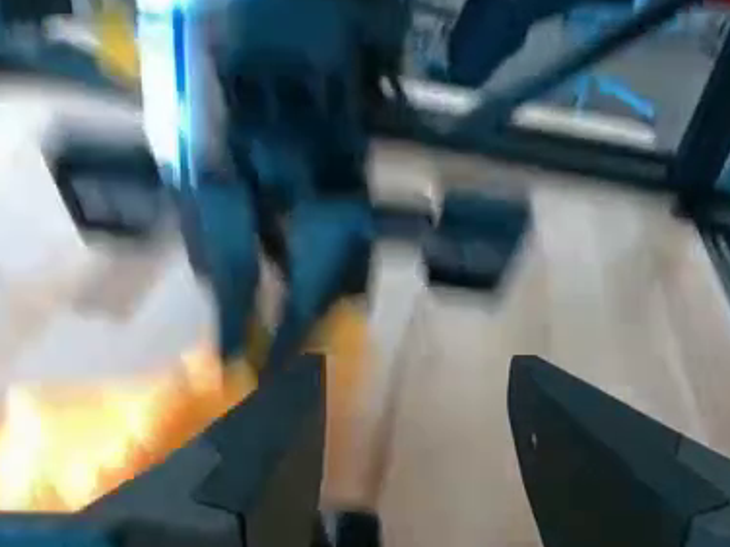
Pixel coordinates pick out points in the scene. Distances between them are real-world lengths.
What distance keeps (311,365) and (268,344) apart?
0.121m

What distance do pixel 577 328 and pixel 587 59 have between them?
250mm

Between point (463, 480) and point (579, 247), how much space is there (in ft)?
0.900

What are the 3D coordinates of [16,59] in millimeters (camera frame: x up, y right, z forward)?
(234, -379, 673)

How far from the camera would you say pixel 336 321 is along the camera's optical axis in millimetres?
244

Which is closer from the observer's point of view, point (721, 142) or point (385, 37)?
point (385, 37)

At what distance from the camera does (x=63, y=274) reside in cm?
42.1

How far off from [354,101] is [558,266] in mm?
323

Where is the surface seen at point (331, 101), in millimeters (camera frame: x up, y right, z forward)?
(60, -12, 221)

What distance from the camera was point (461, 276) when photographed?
0.845 ft

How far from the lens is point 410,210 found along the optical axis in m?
0.243

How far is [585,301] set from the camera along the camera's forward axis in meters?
0.466

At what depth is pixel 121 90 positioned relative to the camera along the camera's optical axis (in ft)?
2.193

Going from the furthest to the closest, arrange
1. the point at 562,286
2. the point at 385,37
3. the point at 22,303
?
the point at 562,286, the point at 22,303, the point at 385,37

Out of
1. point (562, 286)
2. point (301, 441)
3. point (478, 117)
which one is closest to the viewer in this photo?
point (301, 441)

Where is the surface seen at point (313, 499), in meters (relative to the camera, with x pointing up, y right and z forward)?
(-0.033, -0.008, 0.091)

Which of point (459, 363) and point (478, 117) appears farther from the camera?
point (478, 117)

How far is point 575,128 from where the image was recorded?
2.262 feet

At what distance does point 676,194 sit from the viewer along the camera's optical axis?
23.71 inches

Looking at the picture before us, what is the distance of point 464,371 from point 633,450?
32.4 centimetres

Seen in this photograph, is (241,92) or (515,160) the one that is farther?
(515,160)

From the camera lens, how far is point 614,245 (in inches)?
21.18

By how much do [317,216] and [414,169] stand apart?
395 mm
